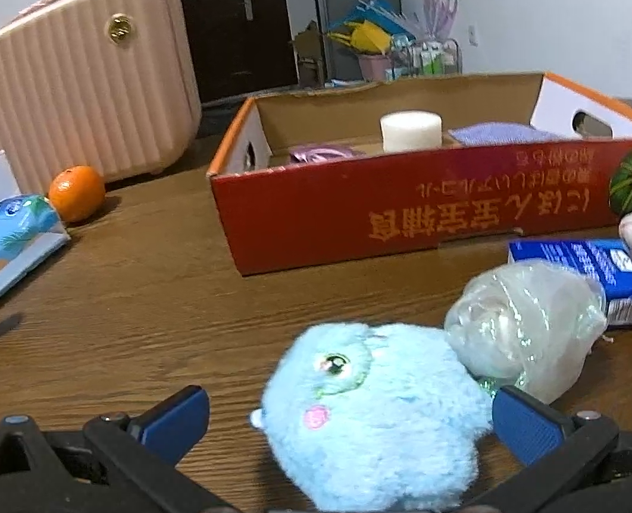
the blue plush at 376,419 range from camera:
13.8 centimetres
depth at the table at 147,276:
31.1 centimetres
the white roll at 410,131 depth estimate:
40.6 centimetres
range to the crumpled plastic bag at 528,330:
14.2 centimetres
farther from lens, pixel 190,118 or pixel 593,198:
pixel 190,118
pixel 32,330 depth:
27.7 centimetres
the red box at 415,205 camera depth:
26.0 centimetres
